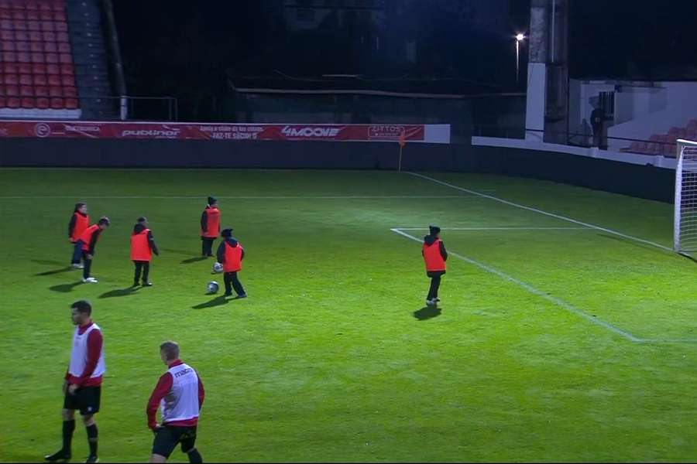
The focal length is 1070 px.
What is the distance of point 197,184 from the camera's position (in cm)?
4125

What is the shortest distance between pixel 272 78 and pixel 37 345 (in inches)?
1341

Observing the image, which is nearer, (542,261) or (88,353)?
(88,353)

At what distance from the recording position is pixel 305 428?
1355 centimetres

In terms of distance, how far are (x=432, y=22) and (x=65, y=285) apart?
35.8m

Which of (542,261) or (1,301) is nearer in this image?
(1,301)

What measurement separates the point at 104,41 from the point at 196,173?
13005mm

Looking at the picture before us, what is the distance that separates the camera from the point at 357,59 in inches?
2120

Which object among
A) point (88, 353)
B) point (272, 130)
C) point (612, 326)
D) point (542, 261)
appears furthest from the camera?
point (272, 130)

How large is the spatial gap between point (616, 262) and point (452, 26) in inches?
1193

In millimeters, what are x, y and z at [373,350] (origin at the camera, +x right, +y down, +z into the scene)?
(416, 1966, 17703)

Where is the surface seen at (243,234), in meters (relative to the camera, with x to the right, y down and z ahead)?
(-2.91, 0.08, 29.73)

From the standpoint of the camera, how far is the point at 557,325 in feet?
64.8

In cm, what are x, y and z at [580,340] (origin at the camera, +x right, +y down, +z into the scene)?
(405, 190, 1870)

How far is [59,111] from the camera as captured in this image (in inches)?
1950

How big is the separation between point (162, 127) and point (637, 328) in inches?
1167

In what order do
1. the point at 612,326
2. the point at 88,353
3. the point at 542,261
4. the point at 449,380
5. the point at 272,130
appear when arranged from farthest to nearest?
1. the point at 272,130
2. the point at 542,261
3. the point at 612,326
4. the point at 449,380
5. the point at 88,353

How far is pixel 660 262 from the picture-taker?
26609 mm

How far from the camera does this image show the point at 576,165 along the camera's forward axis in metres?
43.5

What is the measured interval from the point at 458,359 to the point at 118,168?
3087 centimetres

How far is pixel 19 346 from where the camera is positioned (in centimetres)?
1739

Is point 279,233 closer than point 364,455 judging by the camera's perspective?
No

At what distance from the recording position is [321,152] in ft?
157
